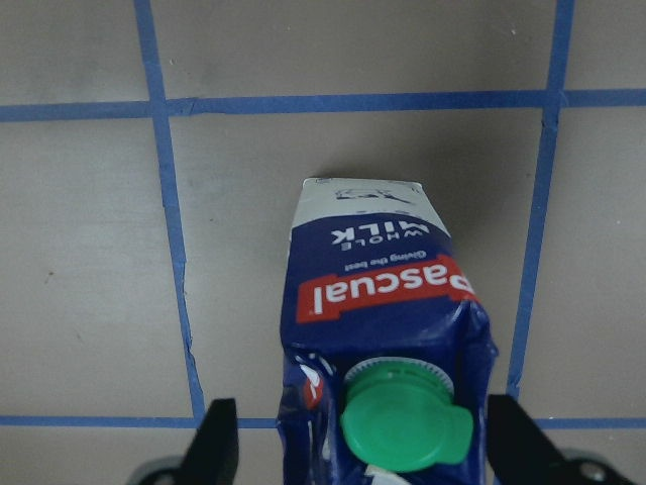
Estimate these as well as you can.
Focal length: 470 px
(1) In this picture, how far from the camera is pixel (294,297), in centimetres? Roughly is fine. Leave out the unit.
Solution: 15
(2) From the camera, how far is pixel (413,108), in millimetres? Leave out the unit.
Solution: 281
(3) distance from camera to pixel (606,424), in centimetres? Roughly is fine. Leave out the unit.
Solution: 36
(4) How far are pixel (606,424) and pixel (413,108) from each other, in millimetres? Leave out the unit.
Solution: 285
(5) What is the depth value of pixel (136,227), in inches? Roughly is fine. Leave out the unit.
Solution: 12
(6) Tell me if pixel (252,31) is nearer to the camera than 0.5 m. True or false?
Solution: true
